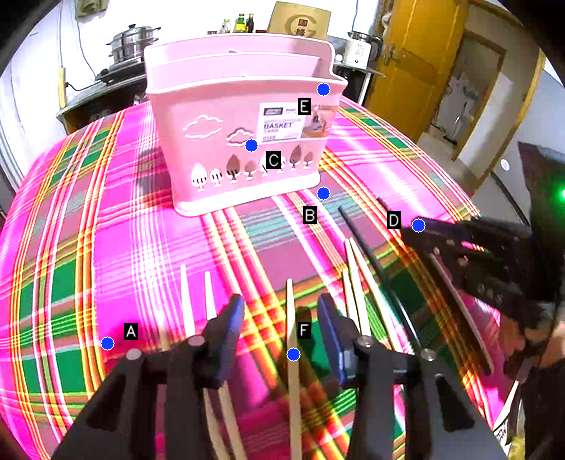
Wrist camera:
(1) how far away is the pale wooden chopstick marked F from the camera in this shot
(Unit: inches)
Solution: 4.8
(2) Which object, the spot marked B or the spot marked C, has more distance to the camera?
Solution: spot marked B
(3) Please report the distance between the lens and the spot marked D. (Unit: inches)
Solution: 6.5
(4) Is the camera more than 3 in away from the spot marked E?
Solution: yes
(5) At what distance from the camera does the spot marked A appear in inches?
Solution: 4.1
